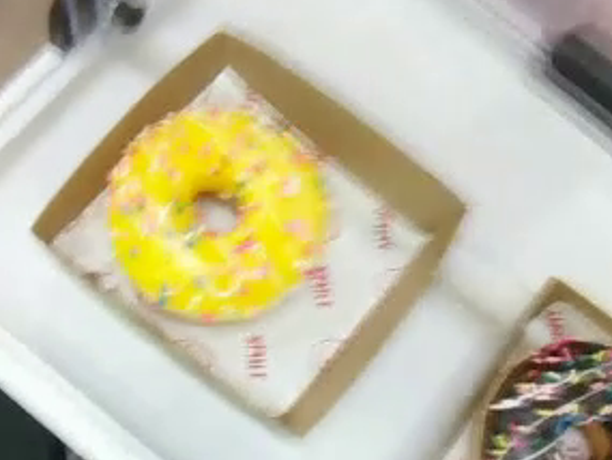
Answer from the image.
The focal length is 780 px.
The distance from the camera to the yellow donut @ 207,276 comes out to 30.6 centimeters.
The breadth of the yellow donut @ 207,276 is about 8.9 centimeters.
